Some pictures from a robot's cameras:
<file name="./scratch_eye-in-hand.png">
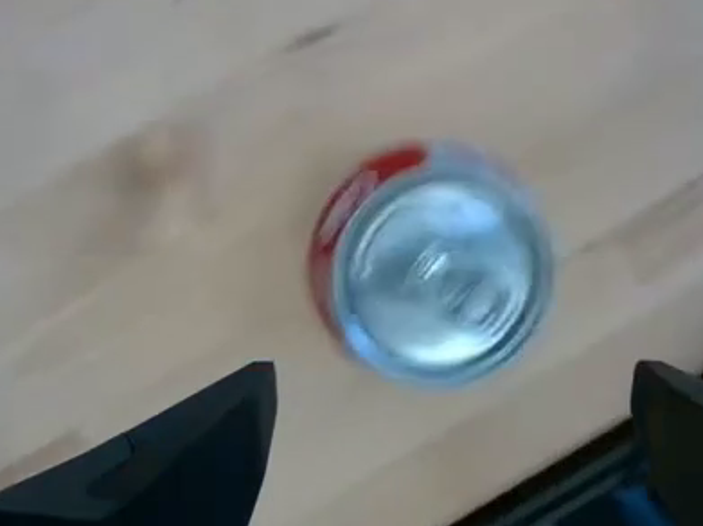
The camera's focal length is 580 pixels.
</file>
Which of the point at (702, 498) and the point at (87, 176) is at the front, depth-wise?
point at (702, 498)
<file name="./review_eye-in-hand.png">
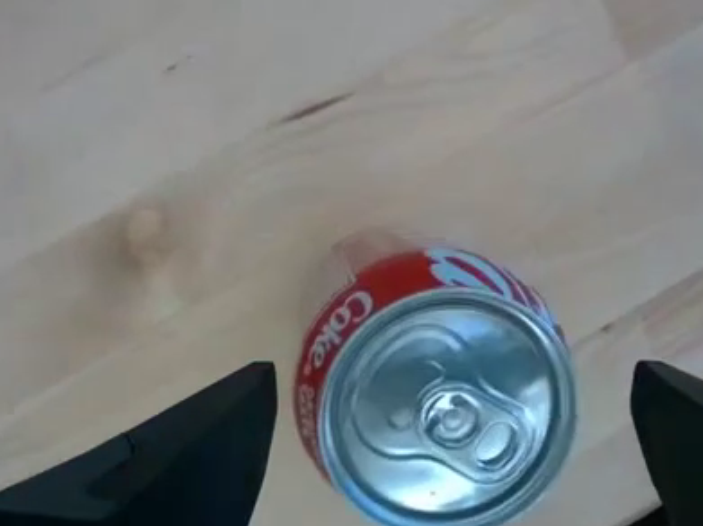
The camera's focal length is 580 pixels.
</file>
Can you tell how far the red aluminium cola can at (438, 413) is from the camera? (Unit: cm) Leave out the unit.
13.3
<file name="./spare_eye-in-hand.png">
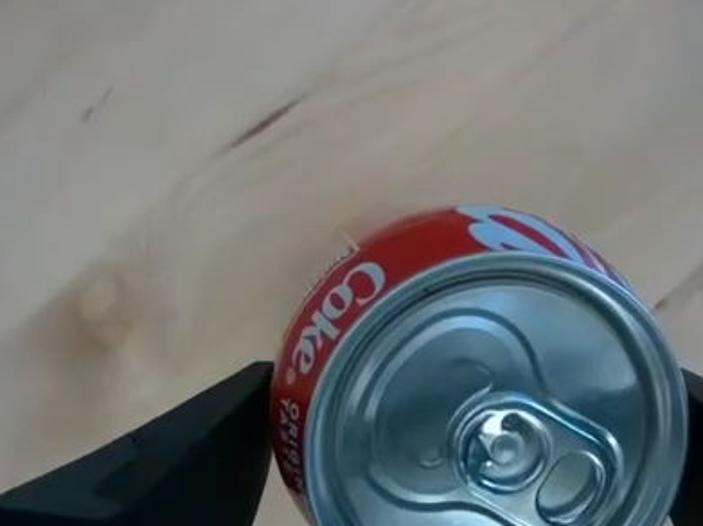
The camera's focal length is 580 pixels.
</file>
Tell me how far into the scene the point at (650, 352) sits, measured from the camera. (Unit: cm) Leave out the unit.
8.0
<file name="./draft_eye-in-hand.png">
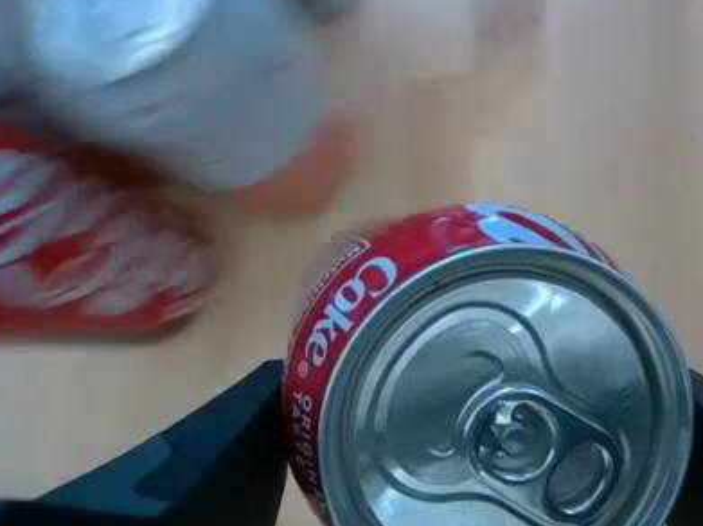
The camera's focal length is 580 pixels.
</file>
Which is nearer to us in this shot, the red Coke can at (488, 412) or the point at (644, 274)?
red Coke can at (488, 412)
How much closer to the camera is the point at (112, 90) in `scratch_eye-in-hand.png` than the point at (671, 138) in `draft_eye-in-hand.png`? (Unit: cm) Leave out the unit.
12.0
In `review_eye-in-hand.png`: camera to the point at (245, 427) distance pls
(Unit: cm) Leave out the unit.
9.2
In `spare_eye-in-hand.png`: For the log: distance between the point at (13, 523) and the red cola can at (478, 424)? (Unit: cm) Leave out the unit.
5.7
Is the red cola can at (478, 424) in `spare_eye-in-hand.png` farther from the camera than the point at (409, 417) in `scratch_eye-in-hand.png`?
no
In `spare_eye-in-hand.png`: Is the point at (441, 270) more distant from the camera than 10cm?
no
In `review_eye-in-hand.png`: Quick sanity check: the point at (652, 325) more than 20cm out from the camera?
yes
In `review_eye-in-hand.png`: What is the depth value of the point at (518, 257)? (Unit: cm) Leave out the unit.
23.8
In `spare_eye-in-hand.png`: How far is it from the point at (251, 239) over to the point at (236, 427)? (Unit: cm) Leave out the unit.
11.3
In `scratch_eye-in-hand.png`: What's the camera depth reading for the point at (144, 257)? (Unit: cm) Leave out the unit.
25.3
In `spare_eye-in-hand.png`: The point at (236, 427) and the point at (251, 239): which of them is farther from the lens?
point at (251, 239)
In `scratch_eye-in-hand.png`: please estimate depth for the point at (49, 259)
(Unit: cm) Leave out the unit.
25.0
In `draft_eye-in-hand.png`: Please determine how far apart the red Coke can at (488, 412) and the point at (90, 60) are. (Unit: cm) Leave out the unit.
12.9
